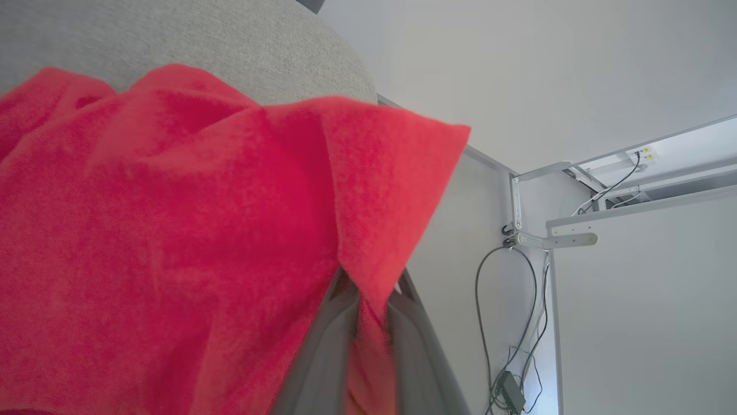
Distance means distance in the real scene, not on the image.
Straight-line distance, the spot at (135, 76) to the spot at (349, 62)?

Close to 21.9 centimeters.

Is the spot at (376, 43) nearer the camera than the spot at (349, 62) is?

Nope.

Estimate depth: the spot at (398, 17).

Roughly 54.2 centimeters from the viewpoint.

